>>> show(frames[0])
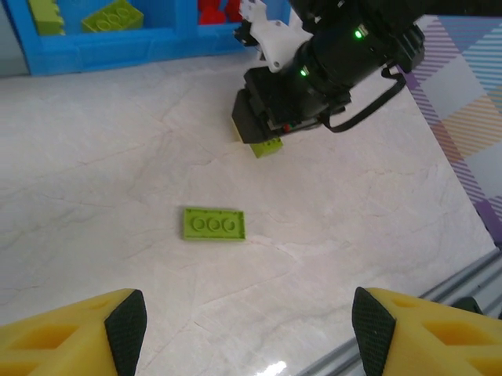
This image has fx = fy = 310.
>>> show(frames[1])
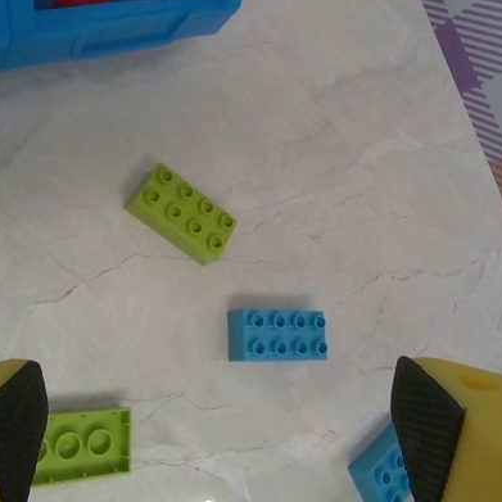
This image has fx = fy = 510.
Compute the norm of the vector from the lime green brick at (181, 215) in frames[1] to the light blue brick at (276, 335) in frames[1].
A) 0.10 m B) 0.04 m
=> A)
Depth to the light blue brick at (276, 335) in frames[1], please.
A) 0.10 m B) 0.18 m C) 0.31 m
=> C)
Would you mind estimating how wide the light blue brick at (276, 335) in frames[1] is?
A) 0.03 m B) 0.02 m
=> A)
